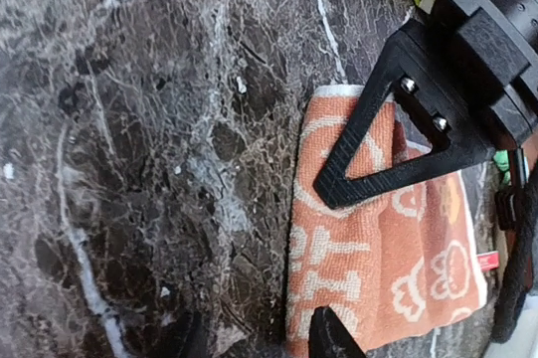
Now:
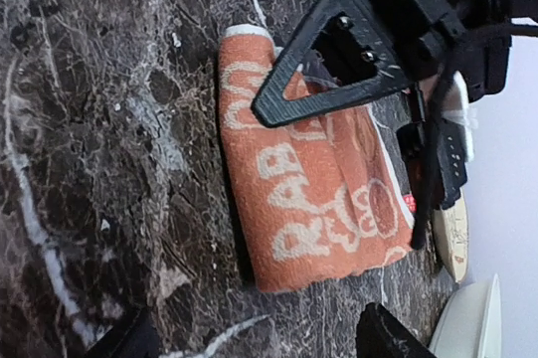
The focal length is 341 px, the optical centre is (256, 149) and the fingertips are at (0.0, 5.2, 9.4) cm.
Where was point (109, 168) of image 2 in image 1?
[170, 236]
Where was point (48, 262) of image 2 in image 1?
[108, 329]
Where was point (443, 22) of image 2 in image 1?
[523, 79]
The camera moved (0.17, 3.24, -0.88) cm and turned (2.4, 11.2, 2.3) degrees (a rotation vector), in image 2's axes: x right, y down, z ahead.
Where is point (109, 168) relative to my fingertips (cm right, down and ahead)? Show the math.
In image 1: (170, 236)
Lens distortion: small
Corrected for the turn = (170, 236) rotated by (-2.4, -11.2, -2.3) degrees = (97, 263)
Parallax in y = 263 - 168 = 95 px
Pixels from centre = 263 - 149 = 114 px
Depth = (focal length * move down - pixels from centre * move ahead) / parallax = (341 * 3.24 - 114 * (-0.88)) / 95 = (1104.84 - (-100.32)) / 95 = 1205.16 / 95 = 12.7 cm
Right of the camera: about -5.8 cm
Down from the camera: about 0.7 cm
Offset = (right, down, depth) - fingertips = (-5.8, 0.7, 12.7) - (0.0, 5.2, 9.4) = (-5.8, -4.5, 3.3) cm
Between the fingers? no
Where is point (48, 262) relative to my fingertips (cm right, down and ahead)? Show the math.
In image 1: (108, 329)
Lens distortion: too large to triangulate
Estimated depth: about 9.6 cm
Right of the camera: about -7.0 cm
Down from the camera: about 3.8 cm
Offset = (right, down, depth) - fingertips = (-7.0, 3.8, 9.6) - (0.0, 5.2, 9.4) = (-7.0, -1.4, 0.2) cm
Between the fingers? no
